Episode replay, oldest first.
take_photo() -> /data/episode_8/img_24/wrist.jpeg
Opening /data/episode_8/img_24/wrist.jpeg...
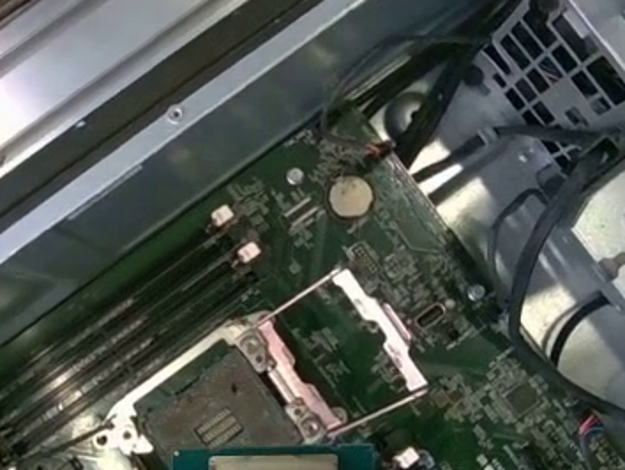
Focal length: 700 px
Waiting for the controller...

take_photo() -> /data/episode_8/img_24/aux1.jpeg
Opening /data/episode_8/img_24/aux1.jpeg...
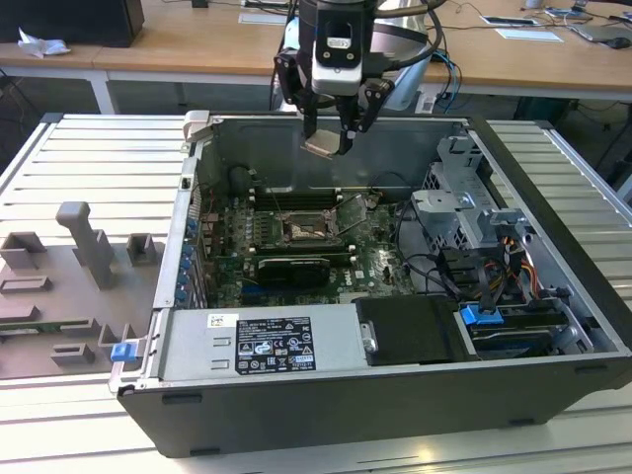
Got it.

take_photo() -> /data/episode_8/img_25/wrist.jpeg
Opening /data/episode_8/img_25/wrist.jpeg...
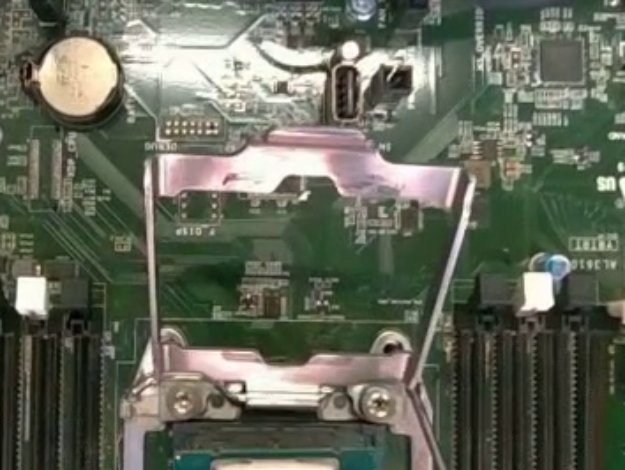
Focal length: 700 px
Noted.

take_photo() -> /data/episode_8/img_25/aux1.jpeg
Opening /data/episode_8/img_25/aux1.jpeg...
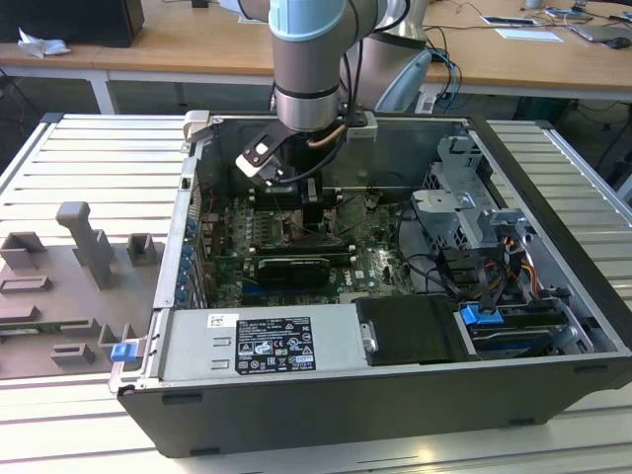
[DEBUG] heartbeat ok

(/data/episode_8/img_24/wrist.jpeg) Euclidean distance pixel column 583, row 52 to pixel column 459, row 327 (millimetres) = 129
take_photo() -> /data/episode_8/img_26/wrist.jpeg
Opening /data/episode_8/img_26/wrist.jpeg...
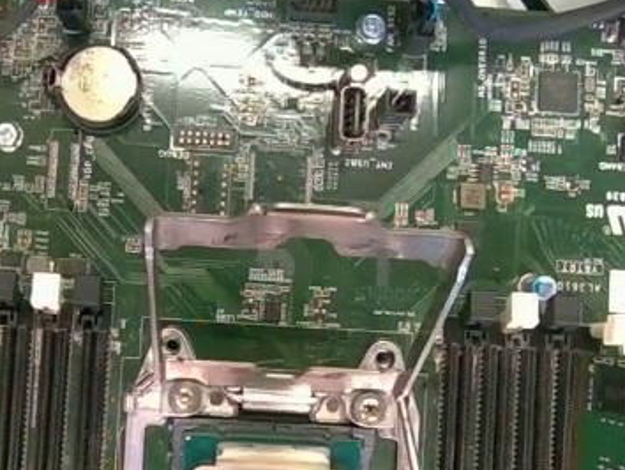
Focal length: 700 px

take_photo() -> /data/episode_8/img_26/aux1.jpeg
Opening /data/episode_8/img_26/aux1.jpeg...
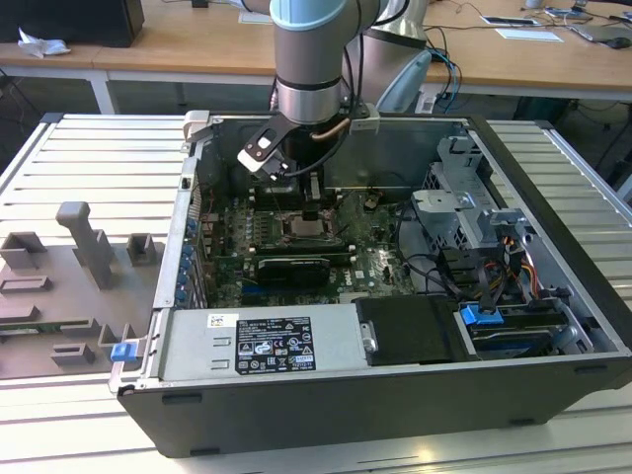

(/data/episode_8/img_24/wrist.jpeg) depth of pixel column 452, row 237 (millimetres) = 340
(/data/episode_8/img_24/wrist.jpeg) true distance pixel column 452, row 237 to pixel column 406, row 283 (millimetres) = 31
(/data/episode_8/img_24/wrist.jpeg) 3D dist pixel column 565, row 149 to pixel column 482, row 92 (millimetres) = 54
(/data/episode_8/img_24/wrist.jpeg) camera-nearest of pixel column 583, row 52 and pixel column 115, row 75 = pixel column 583, row 52
